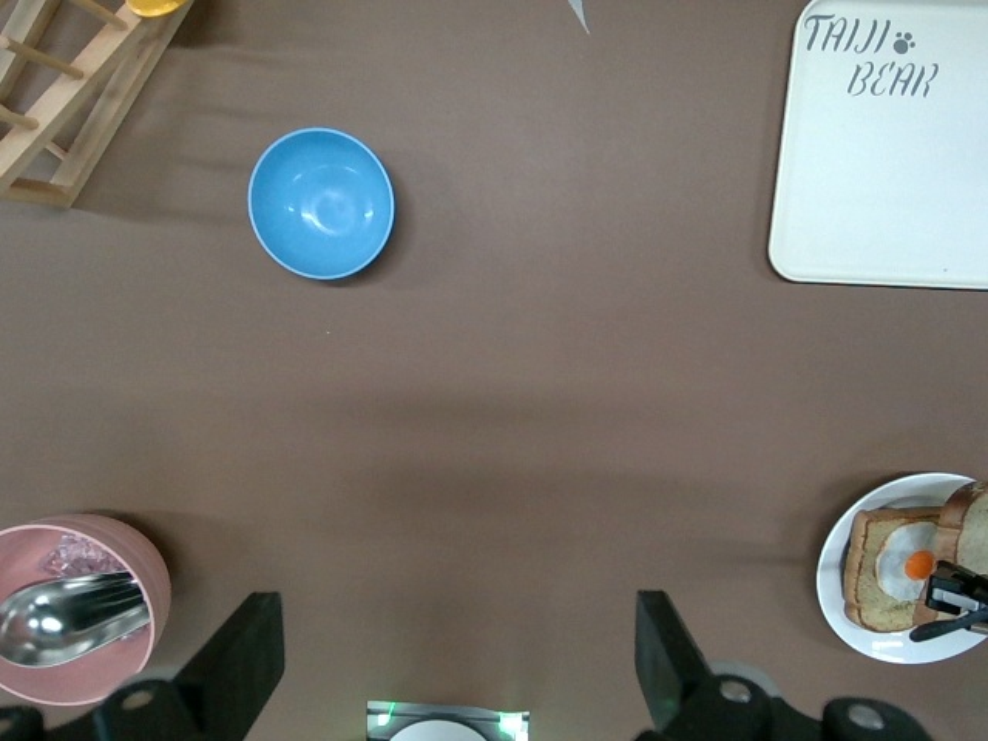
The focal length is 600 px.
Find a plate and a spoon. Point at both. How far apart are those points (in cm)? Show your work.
Plate: pixel (920, 490), depth ≈ 62.1 cm
Spoon: pixel (56, 621), depth ≈ 60.0 cm
Offset across the image ≈ 89.9 cm
Depth offset = 62.1 - 60.0 = 2.1 cm
Straight-line distance = sqrt(offset across the image^2 + depth offset^2) = sqrt(89.9^2 + 2.1^2) = 89.9 cm
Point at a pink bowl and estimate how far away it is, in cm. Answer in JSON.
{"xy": [84, 680], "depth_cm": 61.5}
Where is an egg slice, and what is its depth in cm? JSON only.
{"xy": [906, 559], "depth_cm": 61.7}
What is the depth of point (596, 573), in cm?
66.4
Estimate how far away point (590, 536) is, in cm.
65.6
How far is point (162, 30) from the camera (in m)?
0.543
